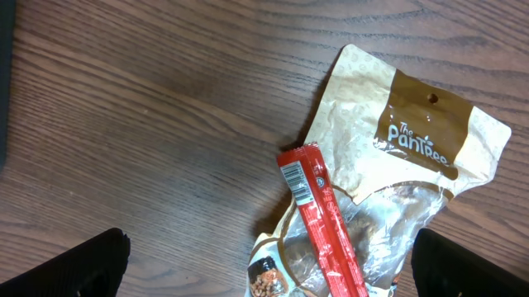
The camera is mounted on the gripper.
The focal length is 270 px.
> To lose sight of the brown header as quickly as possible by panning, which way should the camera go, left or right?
left
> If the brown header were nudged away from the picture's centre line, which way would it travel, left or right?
right
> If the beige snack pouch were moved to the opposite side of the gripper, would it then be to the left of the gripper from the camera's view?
yes
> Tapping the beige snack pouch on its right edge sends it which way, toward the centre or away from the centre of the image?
toward the centre
